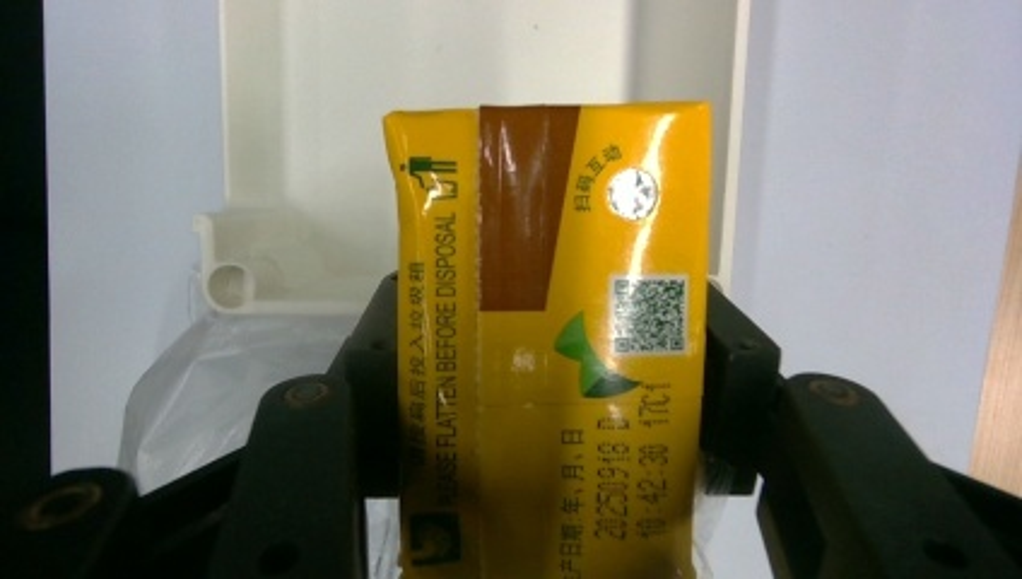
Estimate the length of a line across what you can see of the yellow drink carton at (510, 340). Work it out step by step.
Actual size ≈ 4.3 cm
Edge pixels: (398, 340), (705, 340)
Apparent size = 705 - 398 = 307 px
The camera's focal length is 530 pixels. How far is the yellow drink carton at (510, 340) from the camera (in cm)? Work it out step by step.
Distance from the camera = focal length * actual size / apparent size = 530 * 4.3 / 307 = 7.4 cm
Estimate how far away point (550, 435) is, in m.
0.07
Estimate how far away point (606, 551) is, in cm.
7.5
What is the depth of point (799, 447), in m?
0.07
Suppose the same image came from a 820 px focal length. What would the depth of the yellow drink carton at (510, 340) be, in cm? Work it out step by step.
Distance from the camera = focal length * actual size / apparent size = 820 * 4.3 / 307 = 11.5 cm
